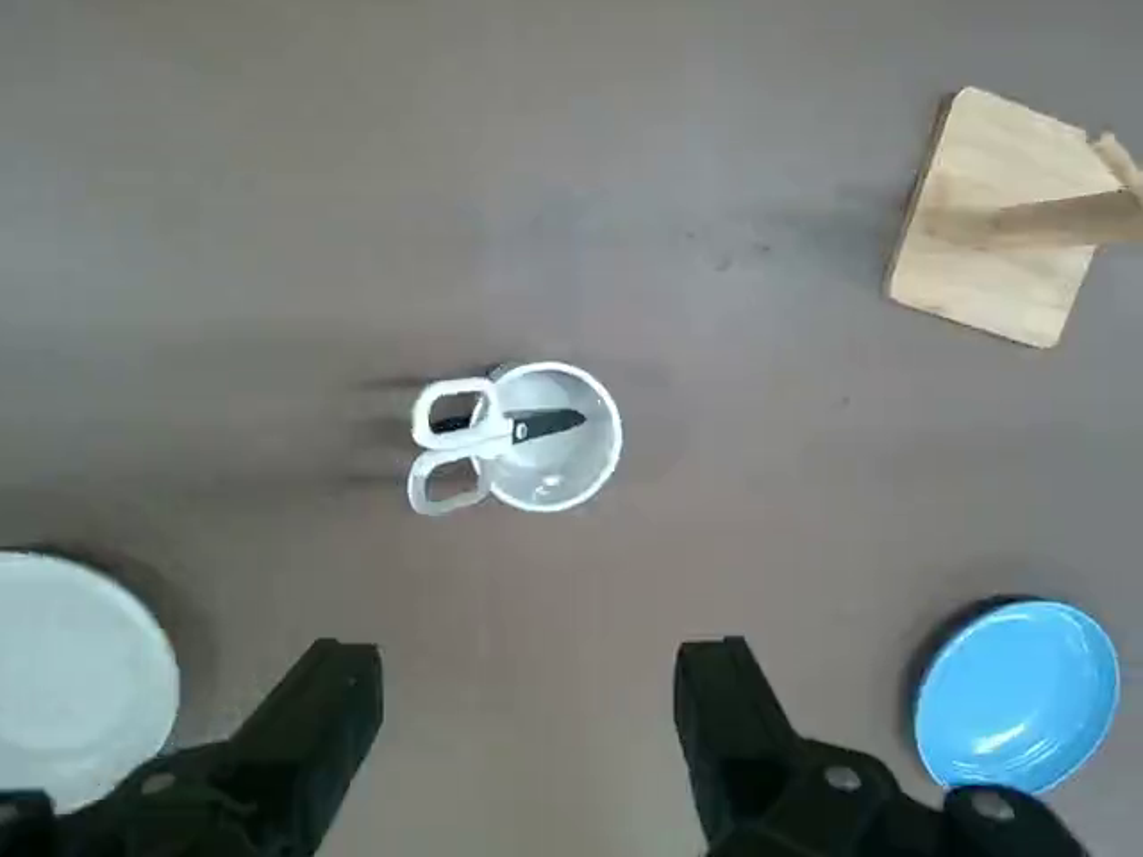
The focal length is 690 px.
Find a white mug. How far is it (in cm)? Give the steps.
Pixel: (545, 474)
Edges: (512, 364), (516, 507)
Apparent span = sqrt((516 - 512)^2 + (507 - 364)^2) = 143 px
True span: about 9.1 cm
Depth = focal length * true span / apparent span = 690 * 9.1 / 143 = 43.9 cm
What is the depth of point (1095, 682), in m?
0.624
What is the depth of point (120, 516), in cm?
48.6
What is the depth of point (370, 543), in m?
0.516
